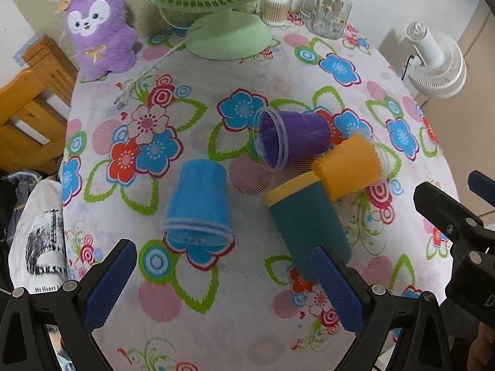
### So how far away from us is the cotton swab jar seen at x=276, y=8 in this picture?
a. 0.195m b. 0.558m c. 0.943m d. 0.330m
d

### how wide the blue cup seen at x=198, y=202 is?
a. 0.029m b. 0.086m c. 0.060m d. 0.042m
c

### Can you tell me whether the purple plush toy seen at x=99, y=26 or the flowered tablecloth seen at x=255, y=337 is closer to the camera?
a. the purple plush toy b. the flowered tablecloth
b

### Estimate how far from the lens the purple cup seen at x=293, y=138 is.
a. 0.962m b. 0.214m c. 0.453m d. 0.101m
b

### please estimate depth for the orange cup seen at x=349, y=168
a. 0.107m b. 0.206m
b

